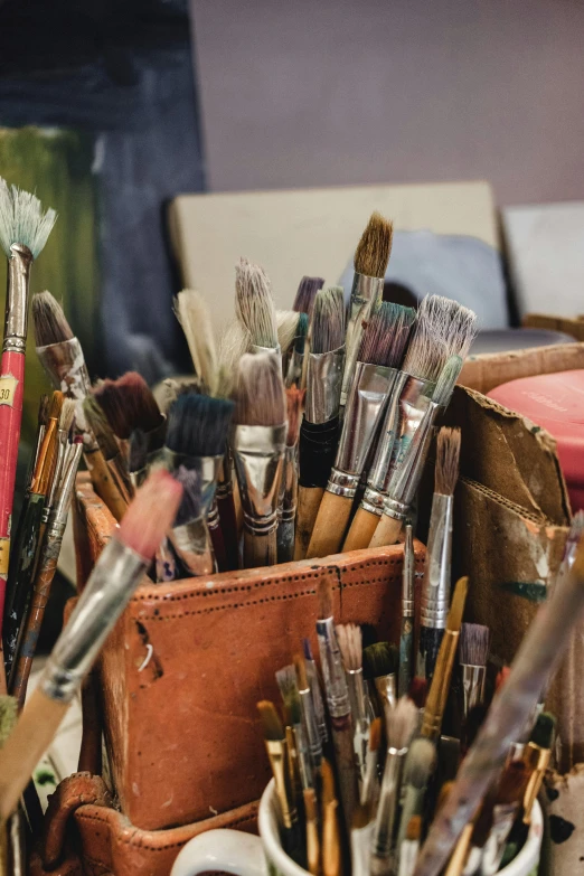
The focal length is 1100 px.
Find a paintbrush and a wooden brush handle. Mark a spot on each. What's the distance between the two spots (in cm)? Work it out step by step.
Paintbrush: pixel (319, 410), depth ≈ 60.4 cm
Wooden brush handle: pixel (307, 517), depth ≈ 62.6 cm
Offset in the image plane ≈ 6.1 cm
Depth offset = 62.6 - 60.4 = 2.2 cm
Distance = sqrt(offset in the image plane^2 + depth offset^2) = sqrt(6.1^2 + 2.2^2) = 6.5 cm
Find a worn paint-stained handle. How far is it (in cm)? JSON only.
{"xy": [329, 525], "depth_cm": 60.3}
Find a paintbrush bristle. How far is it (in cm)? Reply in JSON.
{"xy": [198, 336], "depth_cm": 55.1}
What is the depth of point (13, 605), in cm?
61.9
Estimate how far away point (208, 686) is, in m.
0.56
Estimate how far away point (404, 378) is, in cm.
58.8
